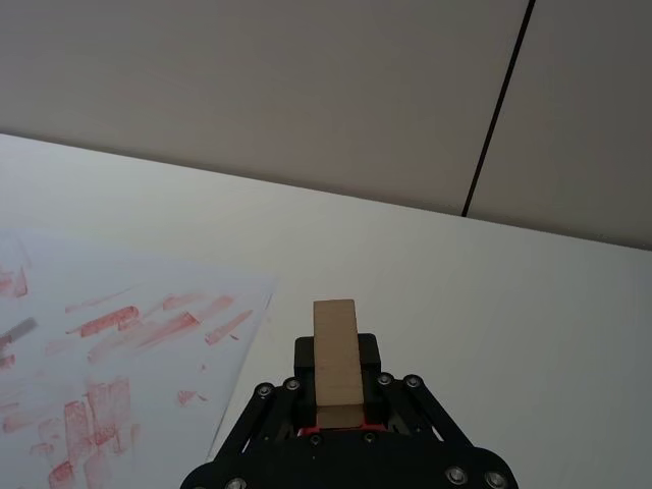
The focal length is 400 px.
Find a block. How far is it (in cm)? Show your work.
Position in the image: (336, 363)
Edges: (314, 364), (361, 362)
Apparent span = sqrt((361 - 314)^2 + (364 - 362)^2) = 47 px
True span ≈ 1.7 cm
Depth = focal length * true span / apparent span = 400 * 1.7 / 47 = 14.5 cm
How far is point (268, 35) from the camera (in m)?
0.327
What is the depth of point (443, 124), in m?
0.342
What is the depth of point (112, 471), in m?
0.241
